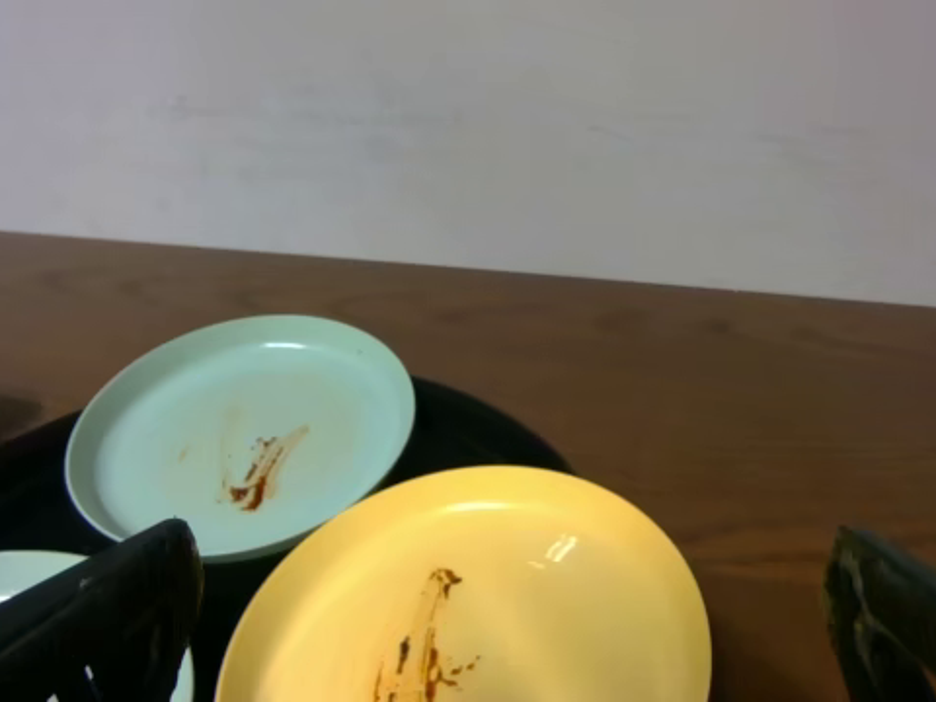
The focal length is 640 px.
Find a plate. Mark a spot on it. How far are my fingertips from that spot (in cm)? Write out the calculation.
Where the fingertips would meet: pixel (501, 580), depth ~ 9.5 cm
Plate: pixel (242, 431), depth ~ 35.6 cm
Forward = object depth - fingertip depth = 35.6 - 9.5 = 26.1 cm
Right of the fingertips ~ -14.7 cm
Down from the fingertips ~ 1.3 cm
Straight-line distance = sqrt(forward**2 + right**2 + down**2) = sqrt(26.1**2 + (-14.7)**2 + 1.3**2) = 30.0 cm
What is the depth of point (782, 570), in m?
0.302
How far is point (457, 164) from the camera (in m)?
0.583
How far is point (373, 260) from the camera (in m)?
0.619
